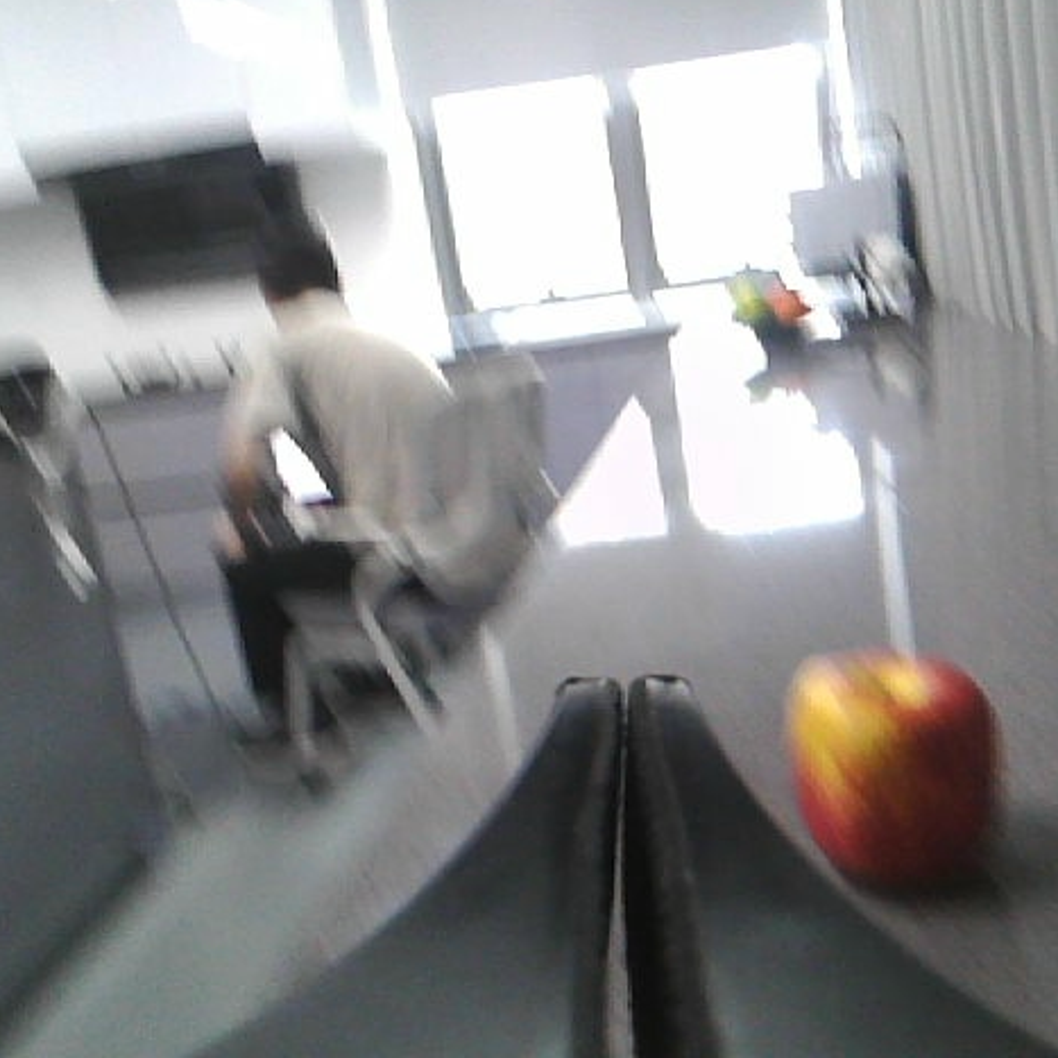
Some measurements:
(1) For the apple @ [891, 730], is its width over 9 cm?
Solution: No
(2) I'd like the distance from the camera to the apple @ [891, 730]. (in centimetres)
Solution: 36.3
